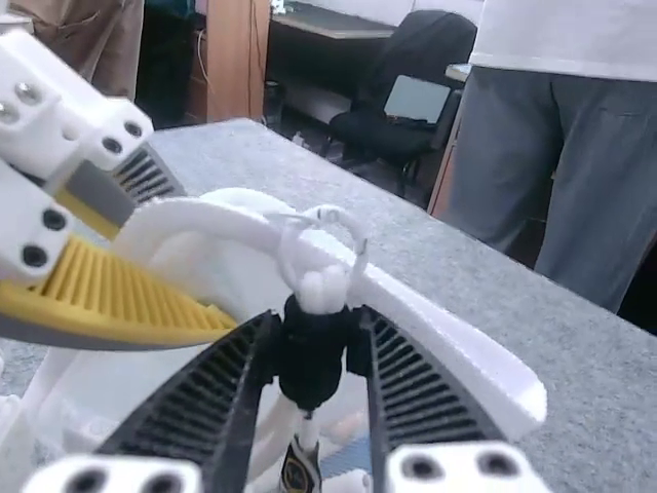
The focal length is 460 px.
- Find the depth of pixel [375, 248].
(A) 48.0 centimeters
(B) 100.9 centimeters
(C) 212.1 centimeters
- A
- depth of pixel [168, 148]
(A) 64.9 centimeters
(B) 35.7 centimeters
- A
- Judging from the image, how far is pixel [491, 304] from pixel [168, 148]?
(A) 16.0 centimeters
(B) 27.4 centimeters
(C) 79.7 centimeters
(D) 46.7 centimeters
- D
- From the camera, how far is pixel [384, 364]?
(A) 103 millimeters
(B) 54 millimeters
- A
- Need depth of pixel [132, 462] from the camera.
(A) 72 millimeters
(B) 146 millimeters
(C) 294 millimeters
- A
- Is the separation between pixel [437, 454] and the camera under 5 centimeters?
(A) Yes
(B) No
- B
